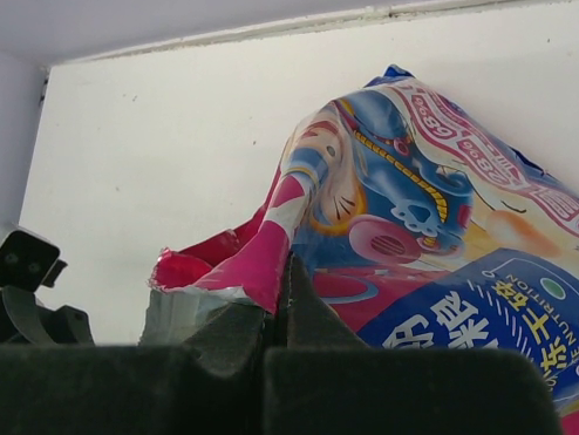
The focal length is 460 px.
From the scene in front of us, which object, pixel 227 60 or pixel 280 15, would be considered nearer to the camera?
pixel 280 15

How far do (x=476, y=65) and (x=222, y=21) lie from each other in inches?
12.75

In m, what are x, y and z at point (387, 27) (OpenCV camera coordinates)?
(0.105, -0.203, 0.481)

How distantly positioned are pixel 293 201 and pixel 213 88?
480 mm

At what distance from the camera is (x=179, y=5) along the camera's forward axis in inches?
21.89

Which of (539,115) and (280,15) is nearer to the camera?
(539,115)

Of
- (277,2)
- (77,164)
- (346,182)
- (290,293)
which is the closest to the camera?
(290,293)

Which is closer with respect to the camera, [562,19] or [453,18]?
[562,19]

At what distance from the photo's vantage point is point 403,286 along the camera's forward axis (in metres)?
0.179

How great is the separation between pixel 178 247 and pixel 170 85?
23.0 cm

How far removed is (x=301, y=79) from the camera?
52.7 cm

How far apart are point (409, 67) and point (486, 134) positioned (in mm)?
120

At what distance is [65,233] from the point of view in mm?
701

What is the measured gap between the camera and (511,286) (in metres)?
0.221

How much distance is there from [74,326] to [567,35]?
18.41 inches

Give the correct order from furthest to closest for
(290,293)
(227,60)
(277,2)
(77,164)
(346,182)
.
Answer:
(77,164), (227,60), (277,2), (346,182), (290,293)

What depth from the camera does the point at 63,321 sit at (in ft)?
1.094

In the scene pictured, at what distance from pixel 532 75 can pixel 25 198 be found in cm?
75.9

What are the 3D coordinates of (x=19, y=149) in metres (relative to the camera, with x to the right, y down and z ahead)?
(-0.474, -0.120, 0.812)

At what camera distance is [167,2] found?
21.82 inches

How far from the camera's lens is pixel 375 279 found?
0.179 meters

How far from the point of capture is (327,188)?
0.195m

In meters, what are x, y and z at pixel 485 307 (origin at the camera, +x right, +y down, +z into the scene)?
(0.084, 0.039, 0.195)
